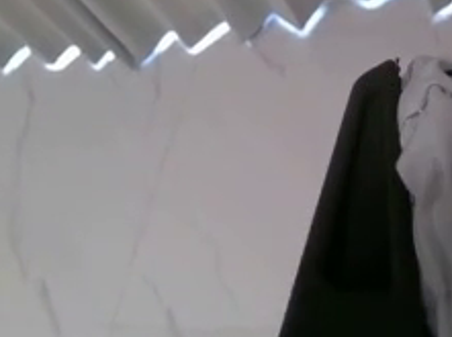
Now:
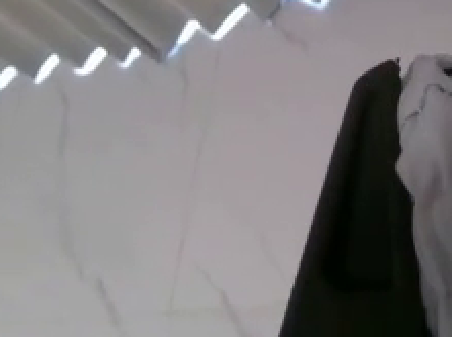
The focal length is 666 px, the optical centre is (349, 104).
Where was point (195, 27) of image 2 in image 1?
[173, 39]
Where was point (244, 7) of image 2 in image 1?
[225, 25]
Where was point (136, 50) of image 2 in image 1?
[110, 53]
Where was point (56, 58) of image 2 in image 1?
[27, 50]
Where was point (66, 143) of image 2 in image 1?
[27, 140]
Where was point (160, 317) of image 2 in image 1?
[102, 329]
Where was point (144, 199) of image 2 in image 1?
[100, 205]
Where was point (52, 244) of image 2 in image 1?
out of view
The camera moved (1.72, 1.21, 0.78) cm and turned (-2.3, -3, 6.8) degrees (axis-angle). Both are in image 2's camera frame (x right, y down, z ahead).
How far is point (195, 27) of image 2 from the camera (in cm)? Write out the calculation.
Match in image 1: (173, 39)
Lens distortion: small
With the camera's turn undone = (173, 39) rotated by (2.3, 3, -6.8) degrees = (201, 32)
Shift in x = 201 - 195 = 6 px, too small to triangulate
Depth by eye ≈ 192.5 cm
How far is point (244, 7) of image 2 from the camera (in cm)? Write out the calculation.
Match in image 1: (225, 25)
Lens distortion: small
With the camera's turn undone = (225, 25) rotated by (2.3, 3, -6.8) degrees = (250, 12)
Shift in x = 250 - 244 = 6 px, too small to triangulate
Depth by eye ≈ 185.6 cm
